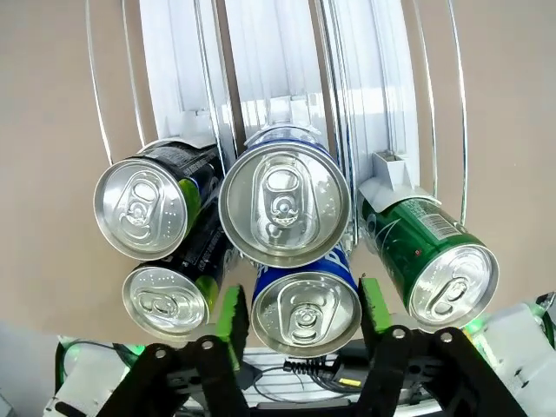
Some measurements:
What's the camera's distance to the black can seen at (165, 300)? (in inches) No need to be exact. Its depth is about 6 inches.
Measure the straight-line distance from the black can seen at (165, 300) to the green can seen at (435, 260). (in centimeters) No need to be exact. The distance is about 14 centimeters.
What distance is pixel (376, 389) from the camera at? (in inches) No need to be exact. The camera is 3 inches from pixel (376, 389).
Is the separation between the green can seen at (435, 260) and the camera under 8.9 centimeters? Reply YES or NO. NO.
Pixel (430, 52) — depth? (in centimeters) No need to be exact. Close to 22 centimeters.
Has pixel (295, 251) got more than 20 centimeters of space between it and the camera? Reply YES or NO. NO.
